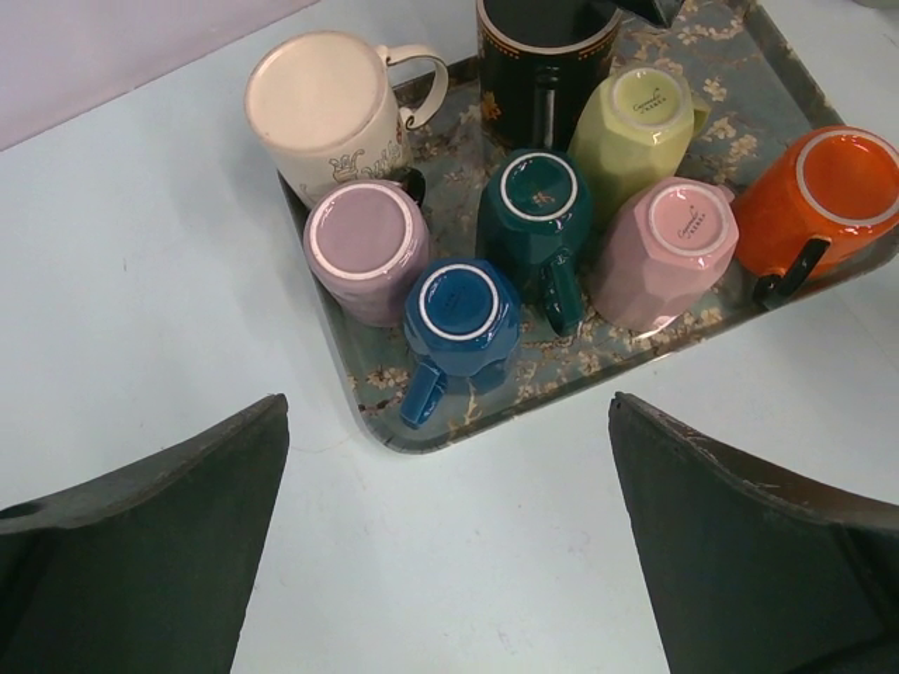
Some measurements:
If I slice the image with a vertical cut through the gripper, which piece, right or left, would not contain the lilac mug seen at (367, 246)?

right

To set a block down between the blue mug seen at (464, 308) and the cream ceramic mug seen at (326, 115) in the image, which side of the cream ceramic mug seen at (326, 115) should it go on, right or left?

right

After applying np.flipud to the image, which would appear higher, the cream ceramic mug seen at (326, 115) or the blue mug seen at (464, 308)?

the blue mug

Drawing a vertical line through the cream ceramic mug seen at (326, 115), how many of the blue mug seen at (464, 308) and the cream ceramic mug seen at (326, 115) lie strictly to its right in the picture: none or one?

one

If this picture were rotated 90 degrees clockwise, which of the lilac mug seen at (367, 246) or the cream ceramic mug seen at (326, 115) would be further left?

the lilac mug

